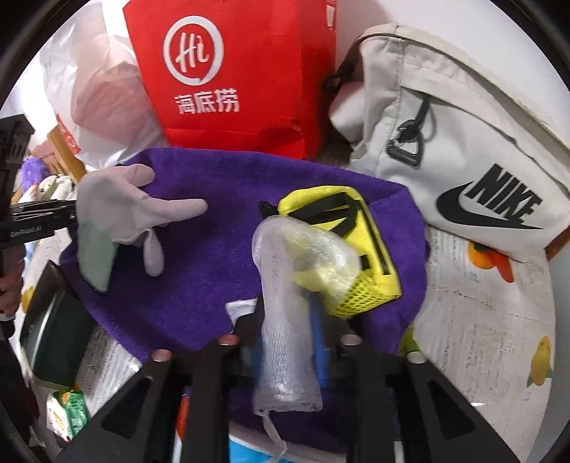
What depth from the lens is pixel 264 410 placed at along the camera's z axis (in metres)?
0.071

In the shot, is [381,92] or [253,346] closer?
[253,346]

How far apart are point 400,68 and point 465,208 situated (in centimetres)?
13.4

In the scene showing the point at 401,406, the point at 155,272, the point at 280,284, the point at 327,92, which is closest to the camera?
the point at 401,406

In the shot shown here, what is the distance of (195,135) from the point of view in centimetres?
23.9

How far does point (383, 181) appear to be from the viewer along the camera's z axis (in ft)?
0.577

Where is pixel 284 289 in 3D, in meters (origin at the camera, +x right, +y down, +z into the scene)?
(-0.002, 0.022, 0.102)

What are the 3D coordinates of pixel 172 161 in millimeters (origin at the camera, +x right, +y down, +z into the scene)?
(-151, -104, 239)

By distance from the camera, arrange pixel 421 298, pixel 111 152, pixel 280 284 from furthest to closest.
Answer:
pixel 111 152
pixel 421 298
pixel 280 284

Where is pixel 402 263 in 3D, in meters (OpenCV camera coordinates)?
(0.077, 0.015, 0.135)

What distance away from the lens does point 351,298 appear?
0.117 m

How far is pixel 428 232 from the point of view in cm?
19.4

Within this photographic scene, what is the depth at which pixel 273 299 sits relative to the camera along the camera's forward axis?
9.8 cm

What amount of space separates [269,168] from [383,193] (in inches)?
4.35

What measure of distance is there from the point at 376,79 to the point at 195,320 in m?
0.250

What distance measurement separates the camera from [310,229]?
0.128 m

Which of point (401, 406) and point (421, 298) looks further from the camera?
point (421, 298)

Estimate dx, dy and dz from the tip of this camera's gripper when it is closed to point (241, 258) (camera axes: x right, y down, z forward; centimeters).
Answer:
(-4.2, -2.3, 5.3)

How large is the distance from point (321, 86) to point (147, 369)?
0.256 meters

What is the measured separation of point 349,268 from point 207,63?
22.2 centimetres

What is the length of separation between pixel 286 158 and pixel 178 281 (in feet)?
0.501

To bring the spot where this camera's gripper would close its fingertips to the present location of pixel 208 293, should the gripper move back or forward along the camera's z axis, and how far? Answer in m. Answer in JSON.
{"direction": "forward", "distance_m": 0.036}

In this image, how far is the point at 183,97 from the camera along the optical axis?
0.192 metres

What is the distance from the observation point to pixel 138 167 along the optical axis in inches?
6.62

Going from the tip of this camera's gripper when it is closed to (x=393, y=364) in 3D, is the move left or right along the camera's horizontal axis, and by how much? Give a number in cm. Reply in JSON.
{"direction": "right", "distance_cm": 3.8}

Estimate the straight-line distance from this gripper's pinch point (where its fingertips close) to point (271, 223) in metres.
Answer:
0.049
